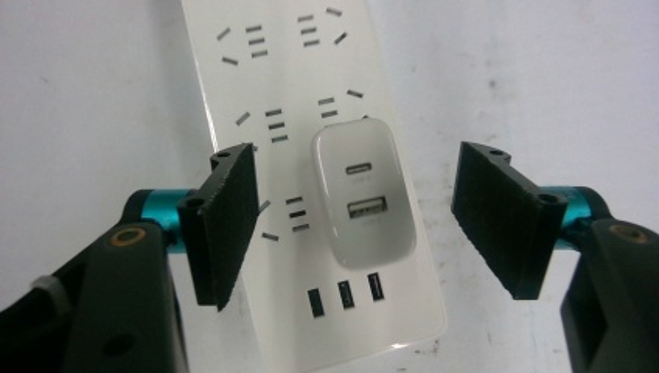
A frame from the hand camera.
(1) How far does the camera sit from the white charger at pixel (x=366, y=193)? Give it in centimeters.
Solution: around 15.3 cm
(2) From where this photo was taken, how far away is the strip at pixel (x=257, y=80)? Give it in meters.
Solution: around 0.159 m
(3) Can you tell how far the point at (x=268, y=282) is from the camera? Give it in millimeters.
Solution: around 150 mm
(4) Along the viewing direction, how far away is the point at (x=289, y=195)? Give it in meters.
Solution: around 0.154 m
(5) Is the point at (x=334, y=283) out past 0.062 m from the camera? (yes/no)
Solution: yes
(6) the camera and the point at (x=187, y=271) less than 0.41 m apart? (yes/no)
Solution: yes
